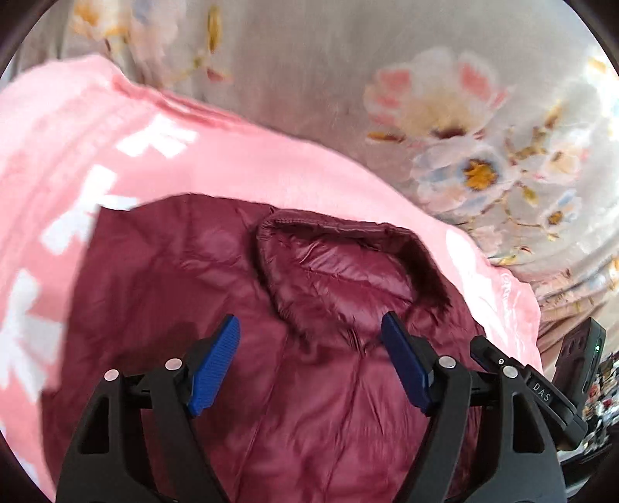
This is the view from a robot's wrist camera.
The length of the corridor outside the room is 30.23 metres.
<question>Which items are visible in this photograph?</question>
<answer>The visible items are a maroon padded garment, a pink fabric with white bow shapes, a floral-patterned fabric, and a black gripper with blue pads.</answer>
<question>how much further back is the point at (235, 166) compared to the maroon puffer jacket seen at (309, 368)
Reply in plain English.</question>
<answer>by 9.3 centimeters</answer>
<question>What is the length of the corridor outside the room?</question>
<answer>30.23 metres.</answer>
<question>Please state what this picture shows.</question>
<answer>The picture shows a black gripper with blue-padded fingers positioned before a maroon padded garment laid on a pink fabric.</answer>
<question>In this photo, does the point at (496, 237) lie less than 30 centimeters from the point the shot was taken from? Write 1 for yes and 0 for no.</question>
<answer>0</answer>
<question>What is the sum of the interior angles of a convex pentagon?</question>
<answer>The interior angles of a convex pentagon sum to 540 degrees.</answer>
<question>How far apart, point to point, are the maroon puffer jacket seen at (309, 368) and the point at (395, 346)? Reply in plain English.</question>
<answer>The distance is about 10.6 centimeters.</answer>
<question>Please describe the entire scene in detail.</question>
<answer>A glossy maroon padded garment lies spread on a pink fabric decorated with white bow shapes. Behind it is a pale grey, floral-patterned fabric surface. The black arms of a gripper with blue pads extend into the foreground, and a black device bearing white lettering is visible on the right.</answer>
